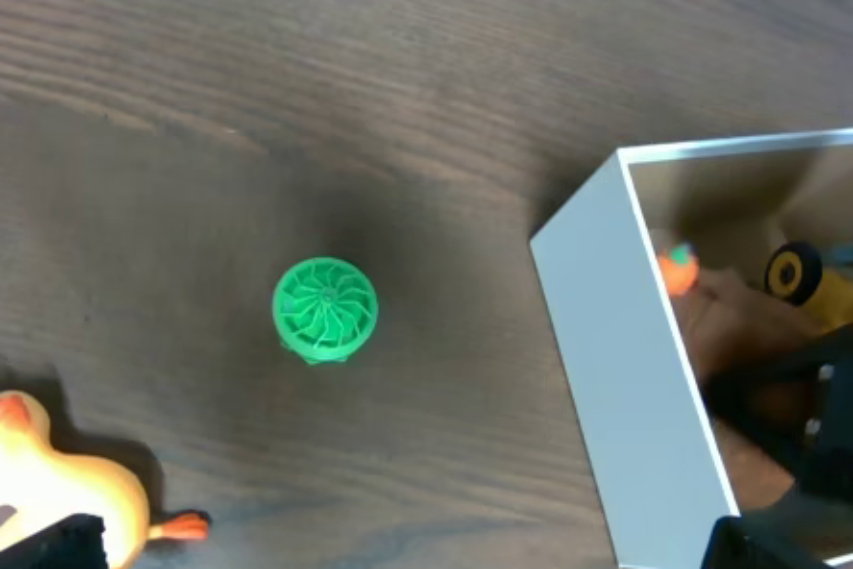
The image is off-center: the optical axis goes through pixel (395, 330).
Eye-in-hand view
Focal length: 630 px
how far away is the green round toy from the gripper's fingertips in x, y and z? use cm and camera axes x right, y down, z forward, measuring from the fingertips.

(-3.4, -4.5, 20.6)

